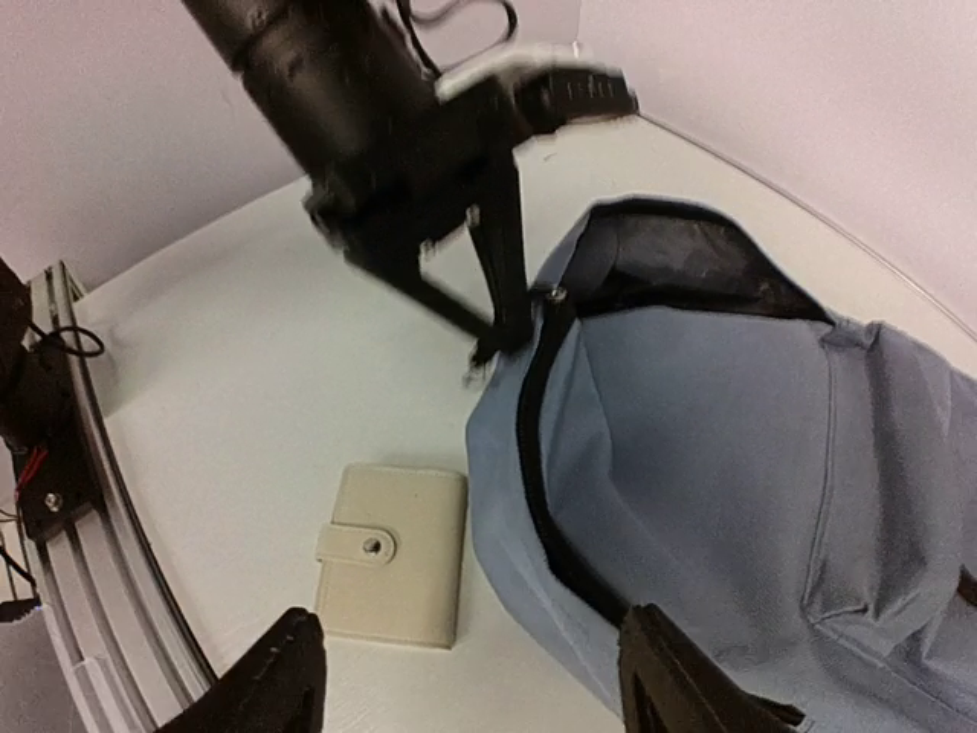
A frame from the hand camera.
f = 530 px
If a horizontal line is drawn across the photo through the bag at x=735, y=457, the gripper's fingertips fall below it.
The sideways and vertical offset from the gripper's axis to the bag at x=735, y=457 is 15.2 cm to the right and 8.7 cm down.
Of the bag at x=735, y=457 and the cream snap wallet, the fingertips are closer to the cream snap wallet.
